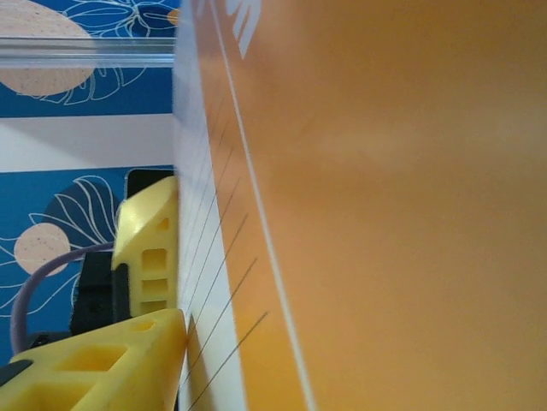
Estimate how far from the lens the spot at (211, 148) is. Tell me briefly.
Seen from the camera, the spot at (211, 148) lies at a depth of 3.7 inches.
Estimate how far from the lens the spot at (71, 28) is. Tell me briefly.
Seen from the camera, the spot at (71, 28) lies at a depth of 23.8 inches.
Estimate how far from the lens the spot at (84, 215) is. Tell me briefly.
Seen from the camera, the spot at (84, 215) lies at a depth of 24.8 inches.
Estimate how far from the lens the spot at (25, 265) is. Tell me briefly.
Seen from the camera, the spot at (25, 265) lies at a depth of 23.3 inches.
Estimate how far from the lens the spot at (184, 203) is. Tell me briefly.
Seen from the camera, the spot at (184, 203) lies at a depth of 4.9 inches.
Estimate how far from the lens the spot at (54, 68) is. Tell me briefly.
Seen from the camera, the spot at (54, 68) lies at a depth of 25.7 inches.
